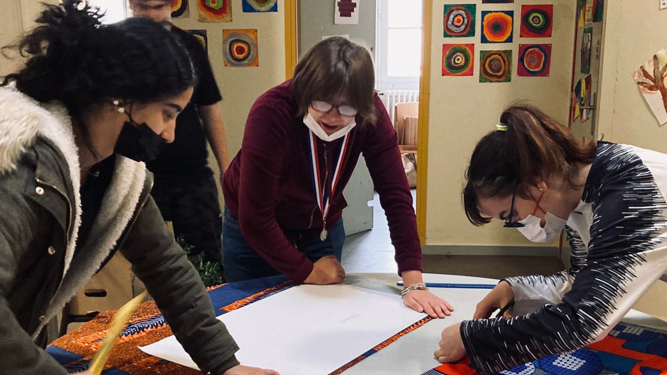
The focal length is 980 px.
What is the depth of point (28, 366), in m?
1.670
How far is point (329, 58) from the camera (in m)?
2.605
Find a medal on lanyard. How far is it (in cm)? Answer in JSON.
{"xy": [325, 185], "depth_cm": 288.1}
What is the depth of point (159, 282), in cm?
211.6
